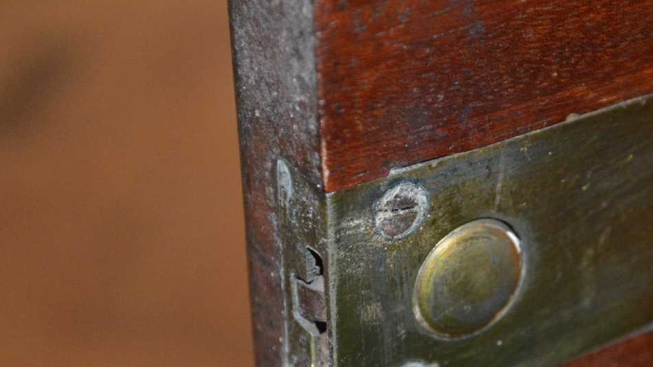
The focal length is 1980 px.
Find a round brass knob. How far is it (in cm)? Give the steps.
Pixel: (468, 278)
Edges: (428, 330), (508, 228)
Span in pixels = sqrt((508 - 428)**2 + (330 - 228)**2) = 130 px
Real span ~ 1.3 cm
Distance from the camera = focal length * real span / span in pixels = 1980 * 1.3 / 130 = 19.8 cm
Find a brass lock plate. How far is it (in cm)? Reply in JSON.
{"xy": [506, 258], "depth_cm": 20.3}
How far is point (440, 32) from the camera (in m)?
0.186
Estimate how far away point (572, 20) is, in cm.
19.4
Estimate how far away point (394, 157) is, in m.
0.189
